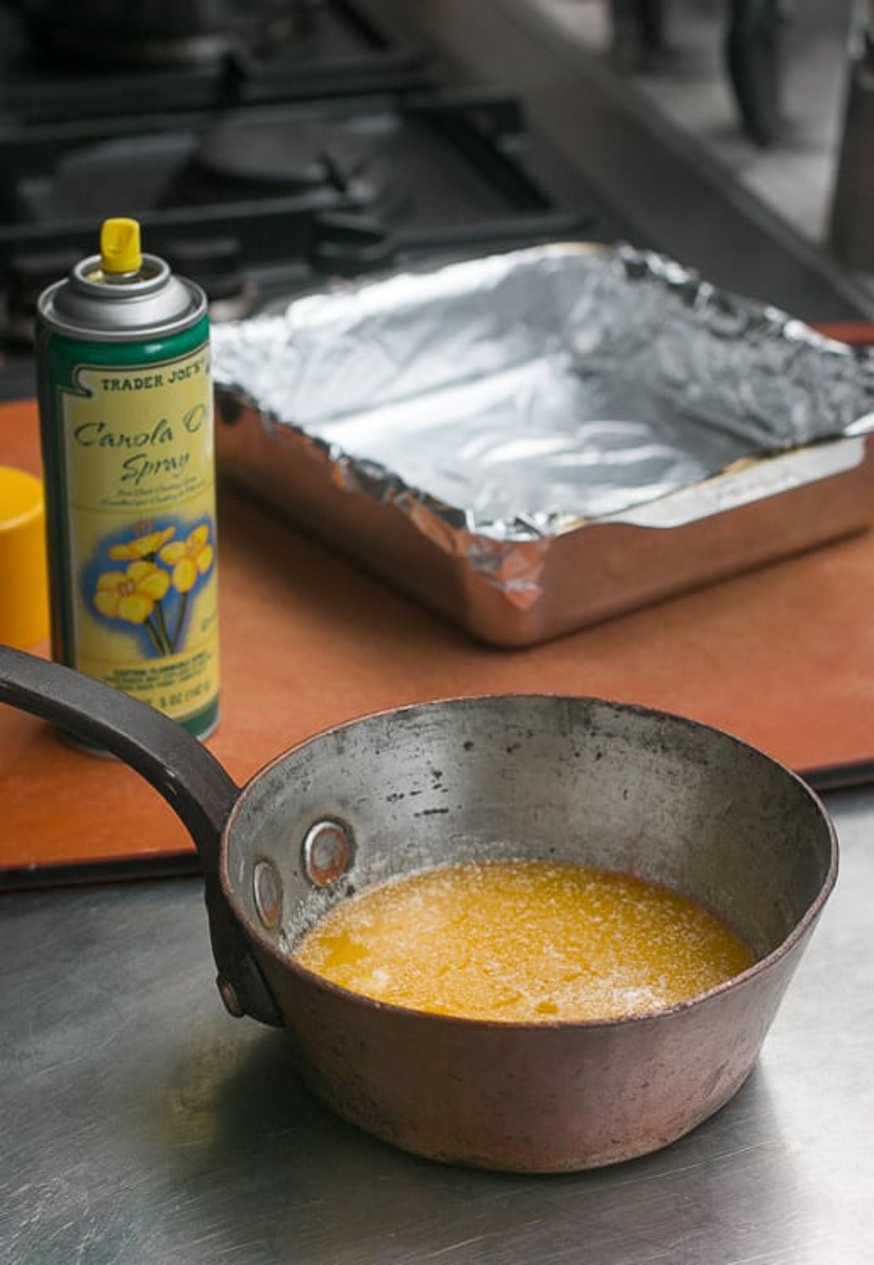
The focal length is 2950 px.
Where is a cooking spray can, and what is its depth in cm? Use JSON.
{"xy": [129, 479], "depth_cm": 101.8}
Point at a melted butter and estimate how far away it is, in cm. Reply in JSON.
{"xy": [525, 943], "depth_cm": 92.9}
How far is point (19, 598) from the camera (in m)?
1.121
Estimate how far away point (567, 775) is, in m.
0.967
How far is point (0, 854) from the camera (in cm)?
101.4
